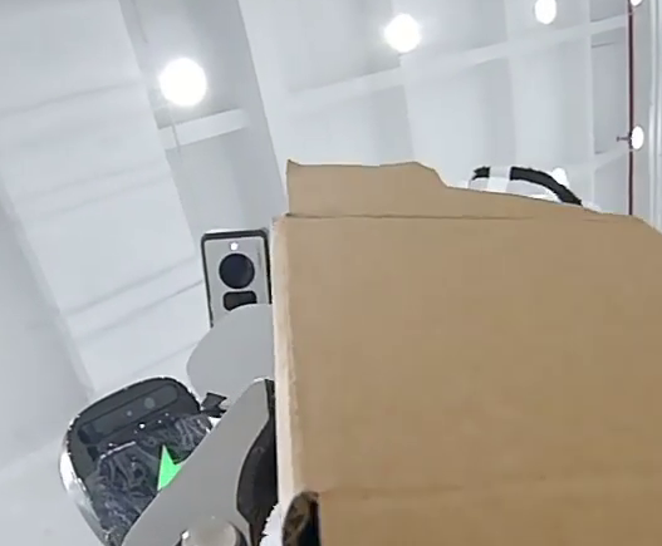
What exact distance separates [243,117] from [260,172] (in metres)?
0.39

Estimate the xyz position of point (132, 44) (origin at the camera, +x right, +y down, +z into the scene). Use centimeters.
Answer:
(-126.5, -139.5, 408.5)

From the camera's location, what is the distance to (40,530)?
12.633 feet

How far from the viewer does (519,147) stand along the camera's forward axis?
19.990ft

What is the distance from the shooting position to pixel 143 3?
14.585 feet

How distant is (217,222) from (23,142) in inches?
53.68

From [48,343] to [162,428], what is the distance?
3.73m

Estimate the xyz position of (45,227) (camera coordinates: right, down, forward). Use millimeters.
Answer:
(-1743, -252, 3743)

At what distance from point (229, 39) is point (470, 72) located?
223.8cm

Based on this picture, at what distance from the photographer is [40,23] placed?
12.295 feet

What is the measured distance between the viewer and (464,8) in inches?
219.84

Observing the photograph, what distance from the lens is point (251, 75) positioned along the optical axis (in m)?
4.42

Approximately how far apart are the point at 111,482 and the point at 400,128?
4.89m

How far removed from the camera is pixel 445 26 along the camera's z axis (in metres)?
5.47

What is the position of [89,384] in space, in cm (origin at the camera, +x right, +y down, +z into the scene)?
(-162.6, 74.7, 391.7)

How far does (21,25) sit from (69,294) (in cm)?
153.4

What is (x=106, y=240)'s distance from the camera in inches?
156.18

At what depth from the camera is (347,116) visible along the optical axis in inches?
192.30
